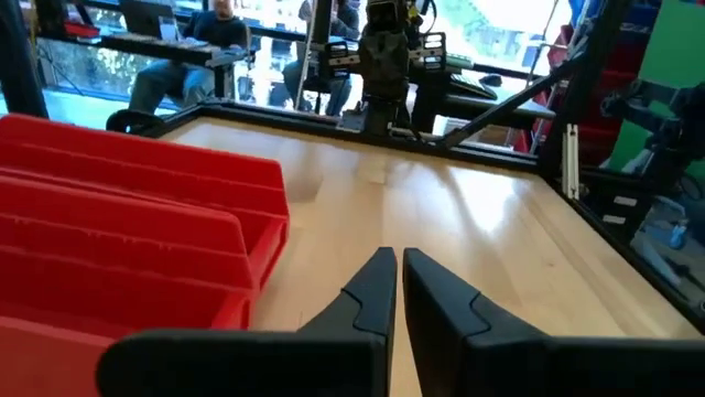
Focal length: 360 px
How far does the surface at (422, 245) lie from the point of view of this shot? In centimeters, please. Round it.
41
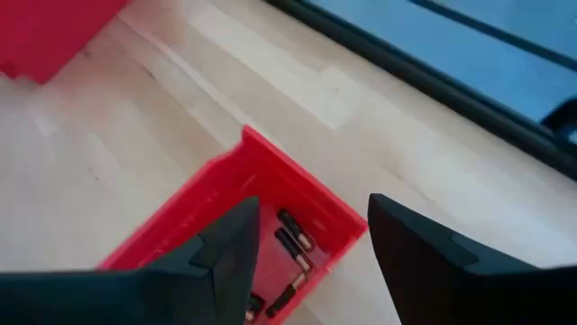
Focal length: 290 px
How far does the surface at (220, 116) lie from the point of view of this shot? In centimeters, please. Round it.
34
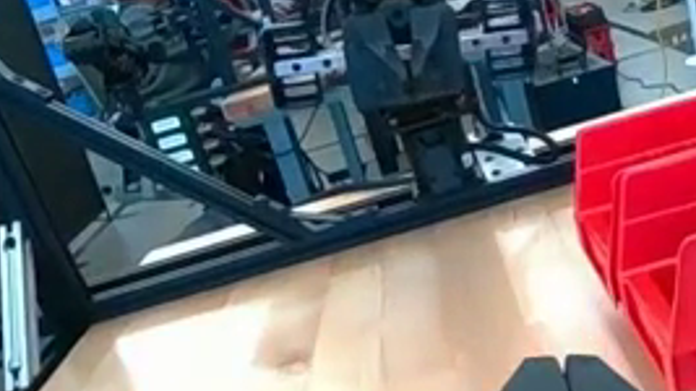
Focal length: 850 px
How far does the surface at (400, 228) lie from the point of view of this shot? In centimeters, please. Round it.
80
